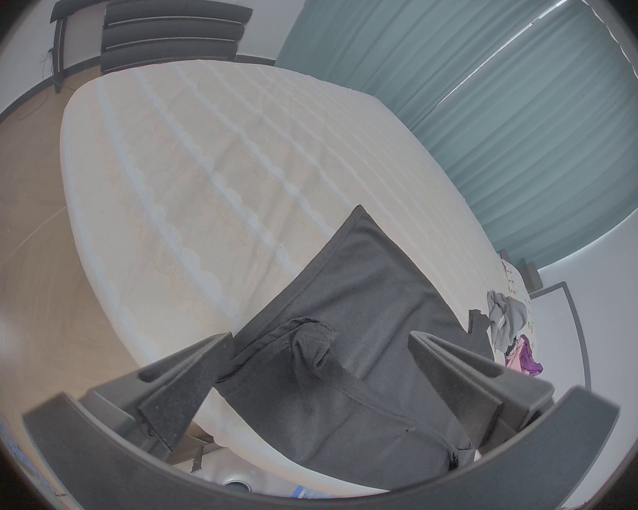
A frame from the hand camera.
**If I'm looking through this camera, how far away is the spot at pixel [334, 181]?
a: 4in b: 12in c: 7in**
b: 12in

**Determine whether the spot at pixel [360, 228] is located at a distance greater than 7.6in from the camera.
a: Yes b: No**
a: Yes

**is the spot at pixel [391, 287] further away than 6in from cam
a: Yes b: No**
a: Yes

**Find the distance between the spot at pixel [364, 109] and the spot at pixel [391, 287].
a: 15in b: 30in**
b: 30in

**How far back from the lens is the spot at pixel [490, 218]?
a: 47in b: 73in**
a: 47in

